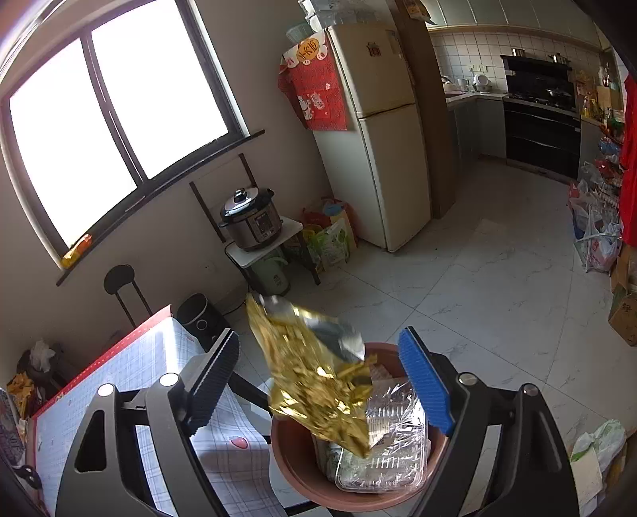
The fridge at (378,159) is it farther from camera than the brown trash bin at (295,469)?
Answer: yep
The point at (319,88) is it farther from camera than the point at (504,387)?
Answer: yep
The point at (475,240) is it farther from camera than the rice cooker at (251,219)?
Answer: yep
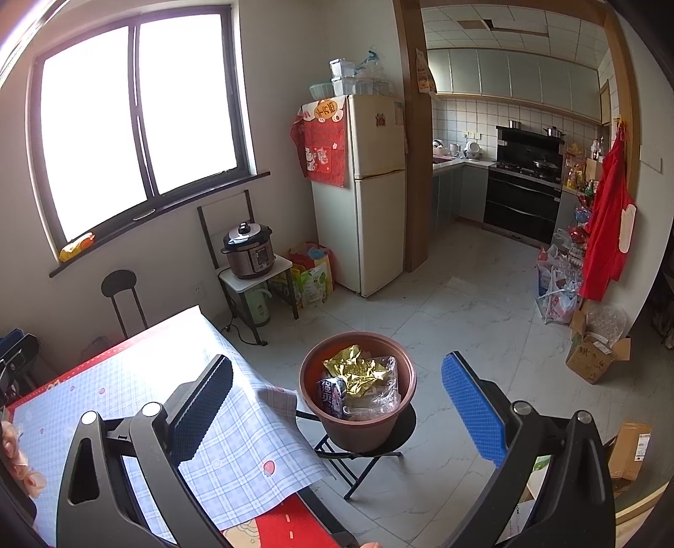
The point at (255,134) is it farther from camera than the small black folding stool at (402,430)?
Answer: yep
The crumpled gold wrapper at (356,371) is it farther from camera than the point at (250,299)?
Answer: nope
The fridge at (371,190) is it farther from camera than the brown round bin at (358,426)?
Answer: yep
